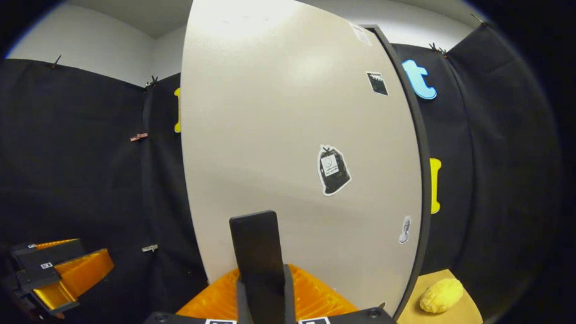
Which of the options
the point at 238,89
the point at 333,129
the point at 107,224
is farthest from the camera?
the point at 107,224

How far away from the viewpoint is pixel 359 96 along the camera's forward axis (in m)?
0.19

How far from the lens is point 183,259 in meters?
0.79

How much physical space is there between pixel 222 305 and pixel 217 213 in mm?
63

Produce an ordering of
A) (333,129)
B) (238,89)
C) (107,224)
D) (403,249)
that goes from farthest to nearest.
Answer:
(107,224)
(403,249)
(333,129)
(238,89)

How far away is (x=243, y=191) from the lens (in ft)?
0.40

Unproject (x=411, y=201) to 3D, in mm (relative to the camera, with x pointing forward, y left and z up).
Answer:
(241, -177, -59)

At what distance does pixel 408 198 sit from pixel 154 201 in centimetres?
98.7

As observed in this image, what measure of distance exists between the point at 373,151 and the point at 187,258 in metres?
1.00

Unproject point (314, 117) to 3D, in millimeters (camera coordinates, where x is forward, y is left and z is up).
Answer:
(157, -22, 41)

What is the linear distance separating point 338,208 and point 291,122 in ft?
0.29

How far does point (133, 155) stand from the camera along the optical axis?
2.569 feet

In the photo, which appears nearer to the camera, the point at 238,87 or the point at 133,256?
the point at 238,87

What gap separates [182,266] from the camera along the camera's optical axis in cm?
78.3

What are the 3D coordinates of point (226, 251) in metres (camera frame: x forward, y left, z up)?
(0.112, 0.039, -0.065)

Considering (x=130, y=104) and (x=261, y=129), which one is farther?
(x=130, y=104)

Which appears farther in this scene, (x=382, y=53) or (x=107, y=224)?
(x=107, y=224)

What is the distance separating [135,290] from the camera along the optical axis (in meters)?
0.69

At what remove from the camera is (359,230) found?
6.94 inches

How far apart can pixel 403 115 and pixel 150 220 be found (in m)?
1.07

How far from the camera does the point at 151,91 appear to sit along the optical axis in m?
0.85

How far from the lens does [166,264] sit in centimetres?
76.5

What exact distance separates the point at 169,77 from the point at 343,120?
1.10 m
